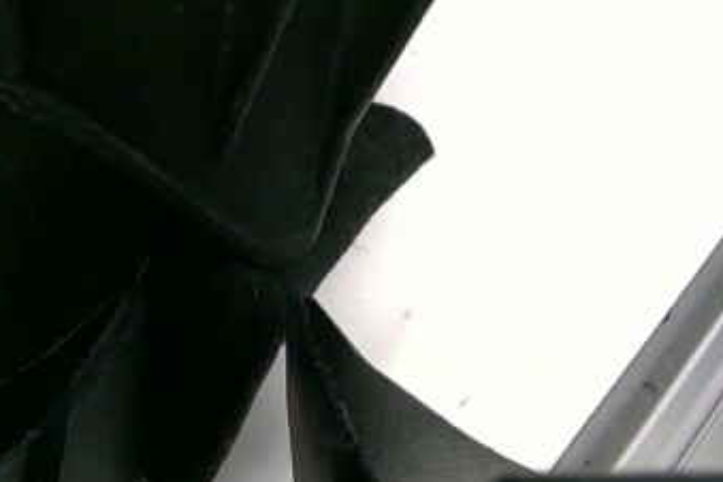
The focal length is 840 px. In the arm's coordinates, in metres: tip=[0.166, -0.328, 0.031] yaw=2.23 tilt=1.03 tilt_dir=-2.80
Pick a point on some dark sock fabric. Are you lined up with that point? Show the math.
Dark sock fabric: at (216, 310)
Spot straight below the gripper: (195, 307)
Gap right in the picture ≈ 0.003 m
Gap up in the picture ≈ -0.001 m
Picture right, in the arm's axes = (cos(yaw), sin(yaw)) = (cos(2.23), sin(2.23)) = (-0.612, 0.790)
Picture up, in the arm's axes = (-sin(yaw), cos(yaw)) = (-0.790, -0.612)
Move = gap right · picture right + gap up · picture up = 0.003 · (-0.612, 0.790) + (-0.001) · (-0.790, -0.612) = (-0.001, 0.003) m
New position = tip + move = (0.166, -0.328) + (-0.001, 0.003) = (0.165, -0.325) m
Distance to move = √((-0.001)² + 0.003²) = 0.003 m
Lined up (within 0.02 m)? 0.003 < 0.02, so yes
